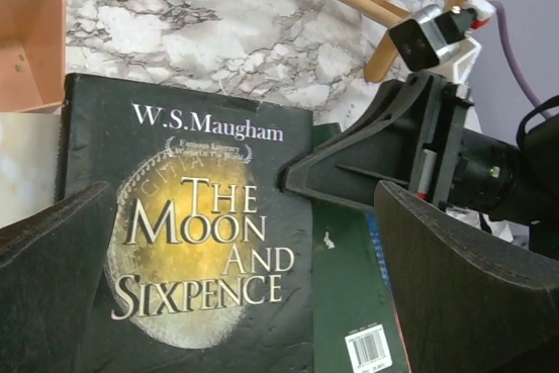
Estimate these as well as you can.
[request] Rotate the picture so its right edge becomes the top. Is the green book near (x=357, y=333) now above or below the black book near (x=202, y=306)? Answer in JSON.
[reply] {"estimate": "above"}
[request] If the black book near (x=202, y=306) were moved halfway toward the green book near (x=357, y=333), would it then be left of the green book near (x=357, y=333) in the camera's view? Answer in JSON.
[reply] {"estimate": "yes"}
